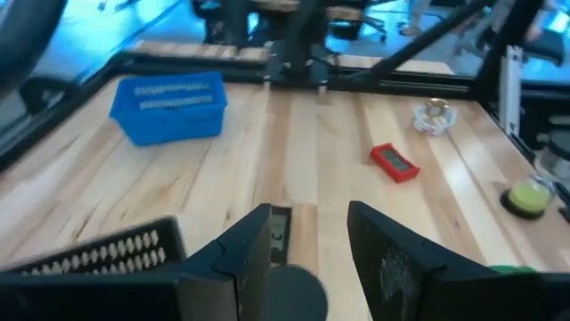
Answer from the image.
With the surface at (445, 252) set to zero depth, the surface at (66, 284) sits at -3.2 cm.
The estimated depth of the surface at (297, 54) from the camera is 53.8 cm.
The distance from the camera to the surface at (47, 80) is 46.8 cm.
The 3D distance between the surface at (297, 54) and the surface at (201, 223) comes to 36.3 cm.
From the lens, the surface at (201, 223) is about 32.2 cm away.
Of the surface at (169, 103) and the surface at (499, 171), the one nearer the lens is the surface at (499, 171).
